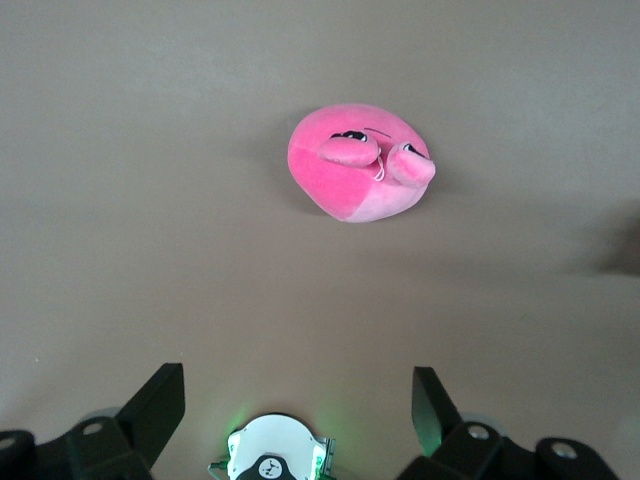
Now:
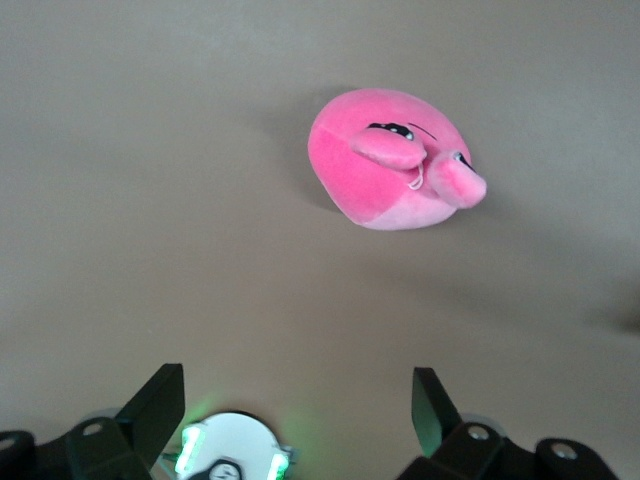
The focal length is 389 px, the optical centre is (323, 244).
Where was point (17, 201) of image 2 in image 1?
[50, 259]
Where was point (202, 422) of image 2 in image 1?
[244, 428]
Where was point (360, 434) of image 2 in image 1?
[387, 414]
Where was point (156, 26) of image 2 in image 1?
[144, 89]
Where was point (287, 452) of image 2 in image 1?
[323, 444]
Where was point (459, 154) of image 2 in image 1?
[408, 145]
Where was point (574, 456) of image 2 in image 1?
on the gripper
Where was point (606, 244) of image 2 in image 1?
[565, 198]
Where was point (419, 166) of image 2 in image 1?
[378, 161]
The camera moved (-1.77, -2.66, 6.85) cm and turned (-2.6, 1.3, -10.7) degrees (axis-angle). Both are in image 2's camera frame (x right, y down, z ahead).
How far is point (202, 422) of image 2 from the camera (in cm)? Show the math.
Same point in image 1: (244, 428)
Lens distortion: small
Corrected for the turn = (244, 428) rotated by (2.6, -1.3, 10.7) degrees = (206, 390)
Parallax in y = 390 - 422 = -32 px
Pixels from centre = 390 - 244 = 146 px
Depth = (focal length * move down - pixels from centre * move ahead) / parallax = (389 * (-2.66) - 146 * 6.85) / (-32) = (-1034.74 - 1000.1) / (-32) = -2034.84 / (-32) = 63.6 cm
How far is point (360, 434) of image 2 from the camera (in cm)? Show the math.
Same point in image 1: (387, 414)
Lens distortion: small
Corrected for the turn = (387, 414) rotated by (2.6, -1.3, 10.7) degrees = (347, 401)
Parallax in y = 401 - 434 = -33 px
Pixels from centre = 401 - 244 = 157 px
Depth = (focal length * move down - pixels from centre * move ahead) / parallax = (389 * (-2.66) - 157 * 6.85) / (-33) = (-1034.74 - 1075.45) / (-33) = -2110.19 / (-33) = 63.9 cm
